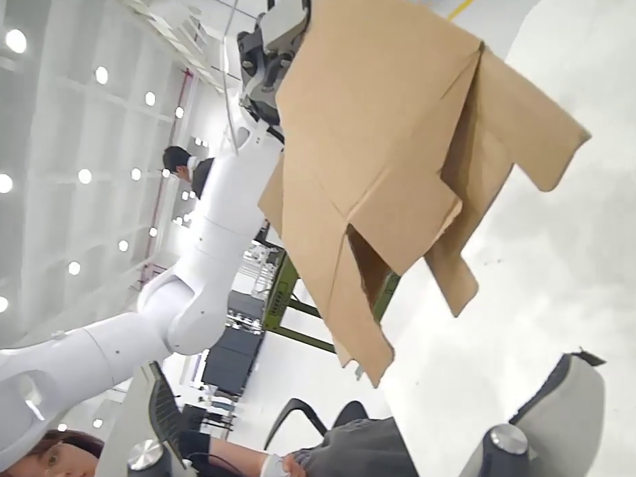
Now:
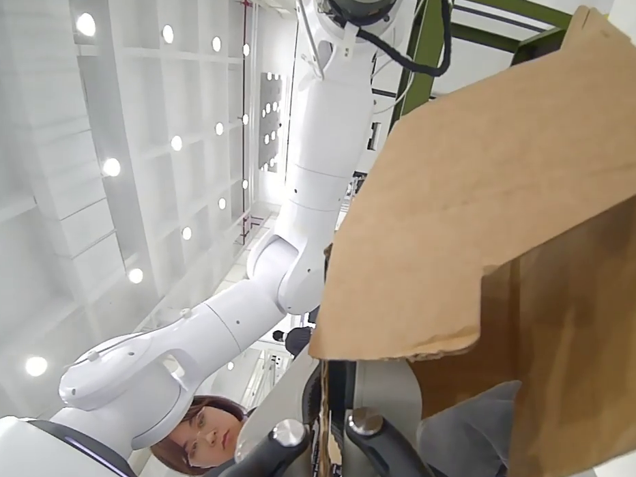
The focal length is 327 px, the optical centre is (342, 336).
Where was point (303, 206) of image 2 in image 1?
[205, 253]
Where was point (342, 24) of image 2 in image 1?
[256, 119]
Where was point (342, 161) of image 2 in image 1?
[247, 221]
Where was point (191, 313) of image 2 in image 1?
[64, 336]
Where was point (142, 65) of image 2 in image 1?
[64, 94]
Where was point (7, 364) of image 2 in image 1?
out of view
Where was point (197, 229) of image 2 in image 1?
[87, 266]
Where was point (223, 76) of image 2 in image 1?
[150, 129]
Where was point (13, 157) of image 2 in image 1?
out of view
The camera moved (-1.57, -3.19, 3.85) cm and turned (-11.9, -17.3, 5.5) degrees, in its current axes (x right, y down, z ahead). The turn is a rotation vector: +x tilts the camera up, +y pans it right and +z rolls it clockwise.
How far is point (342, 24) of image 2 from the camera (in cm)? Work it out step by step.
Same point in image 1: (256, 119)
Lens distortion: too large to triangulate
Estimated depth ≈ 24.5 cm
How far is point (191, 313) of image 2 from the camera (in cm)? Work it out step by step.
Same point in image 1: (64, 336)
Lens distortion: too large to triangulate
Estimated depth ≈ 43.1 cm
